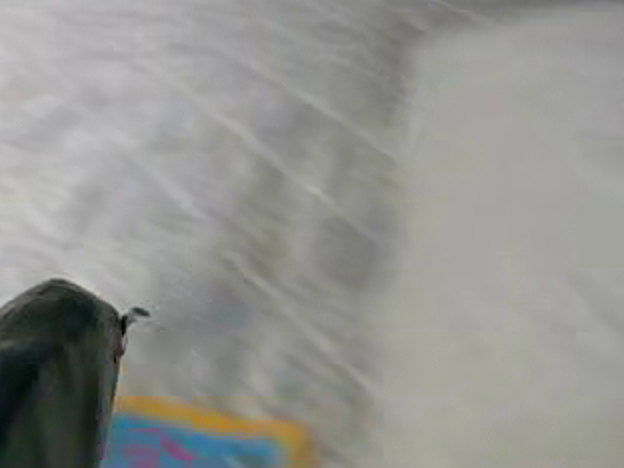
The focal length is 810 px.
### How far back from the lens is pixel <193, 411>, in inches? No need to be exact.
15 inches

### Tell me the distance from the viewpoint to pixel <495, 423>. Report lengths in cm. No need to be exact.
24 centimetres

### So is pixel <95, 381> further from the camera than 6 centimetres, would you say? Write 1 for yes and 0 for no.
1

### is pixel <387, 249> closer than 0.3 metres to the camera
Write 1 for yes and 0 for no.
0

